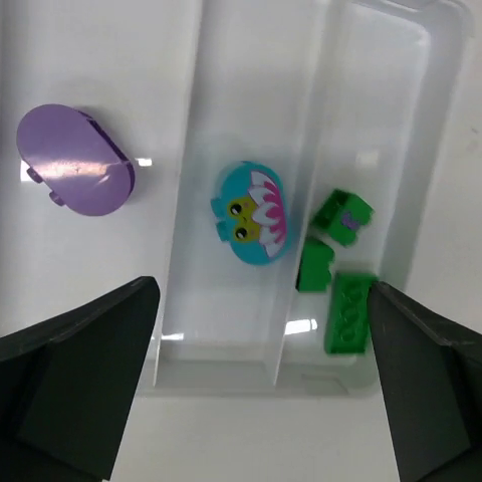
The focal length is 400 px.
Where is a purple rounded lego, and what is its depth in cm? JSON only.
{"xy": [68, 153], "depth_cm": 20.3}
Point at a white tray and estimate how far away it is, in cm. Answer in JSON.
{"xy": [329, 92], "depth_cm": 26.0}
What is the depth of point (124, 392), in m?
0.120
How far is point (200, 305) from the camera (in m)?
0.274
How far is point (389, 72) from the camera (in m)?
0.267
